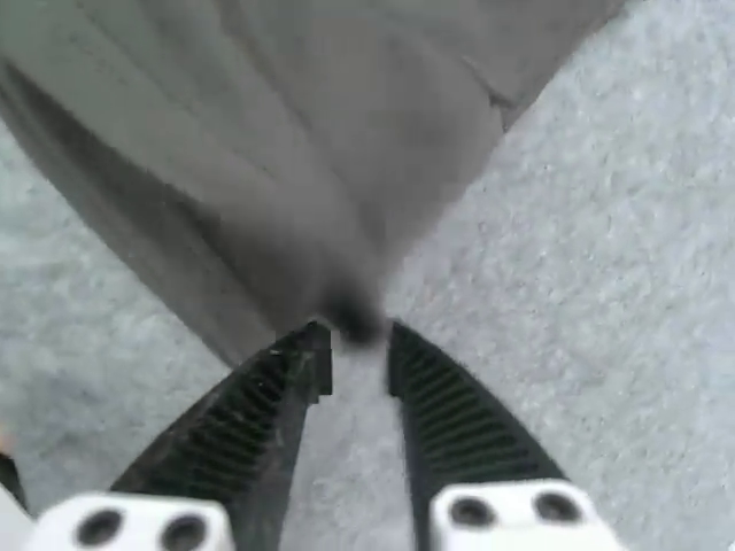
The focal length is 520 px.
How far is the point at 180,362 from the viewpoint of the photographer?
0.152 meters

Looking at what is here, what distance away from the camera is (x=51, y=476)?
0.144 m

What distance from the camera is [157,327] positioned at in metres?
0.146

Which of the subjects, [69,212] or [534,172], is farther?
[534,172]

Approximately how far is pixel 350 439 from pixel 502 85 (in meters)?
0.134

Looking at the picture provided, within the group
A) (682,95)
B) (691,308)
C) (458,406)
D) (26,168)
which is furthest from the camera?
(691,308)

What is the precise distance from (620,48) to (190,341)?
0.183 m

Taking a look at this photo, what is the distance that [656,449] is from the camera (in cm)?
29.1

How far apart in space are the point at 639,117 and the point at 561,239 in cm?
5.7

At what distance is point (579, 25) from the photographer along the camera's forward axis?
18.2cm

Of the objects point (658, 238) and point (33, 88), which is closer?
point (33, 88)

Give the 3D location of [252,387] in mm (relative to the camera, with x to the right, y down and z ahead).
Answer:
(-22, 24, 106)

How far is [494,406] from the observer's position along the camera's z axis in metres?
0.100

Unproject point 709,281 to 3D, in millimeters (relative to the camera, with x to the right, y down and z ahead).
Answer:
(177, 7, 267)

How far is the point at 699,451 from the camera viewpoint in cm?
31.6

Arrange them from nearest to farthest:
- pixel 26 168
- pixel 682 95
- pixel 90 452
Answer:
1. pixel 26 168
2. pixel 90 452
3. pixel 682 95

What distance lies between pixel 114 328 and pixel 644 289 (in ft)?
0.733

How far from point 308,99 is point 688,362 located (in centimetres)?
25.1

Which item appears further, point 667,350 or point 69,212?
point 667,350

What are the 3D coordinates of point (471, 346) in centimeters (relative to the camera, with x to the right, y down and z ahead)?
(4.3, 3.0, 20.4)

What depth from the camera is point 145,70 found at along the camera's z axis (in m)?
0.127

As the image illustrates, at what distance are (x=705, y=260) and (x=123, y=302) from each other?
0.865 ft

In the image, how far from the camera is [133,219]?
0.444 ft
